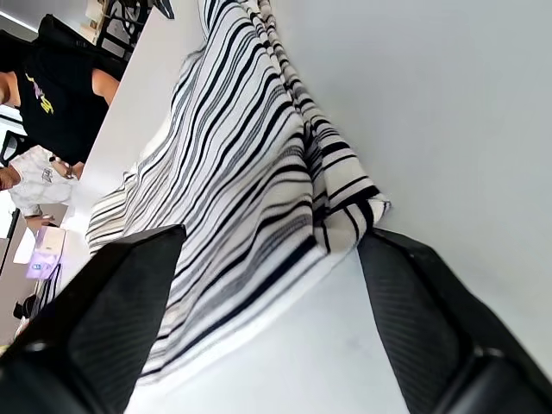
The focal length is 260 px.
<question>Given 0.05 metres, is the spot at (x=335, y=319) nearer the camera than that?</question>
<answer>No.</answer>
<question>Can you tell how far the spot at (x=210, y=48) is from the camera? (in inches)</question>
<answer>Maybe 8.2 inches.</answer>
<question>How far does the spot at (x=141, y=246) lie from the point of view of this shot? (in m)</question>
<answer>0.071 metres, roughly.</answer>
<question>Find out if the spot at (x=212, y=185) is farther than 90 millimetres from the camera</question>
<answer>Yes.</answer>
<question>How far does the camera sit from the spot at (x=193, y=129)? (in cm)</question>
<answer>It's roughly 21.9 centimetres from the lens.</answer>
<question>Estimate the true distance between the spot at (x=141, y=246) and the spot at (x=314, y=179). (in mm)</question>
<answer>Estimated: 65 millimetres.</answer>
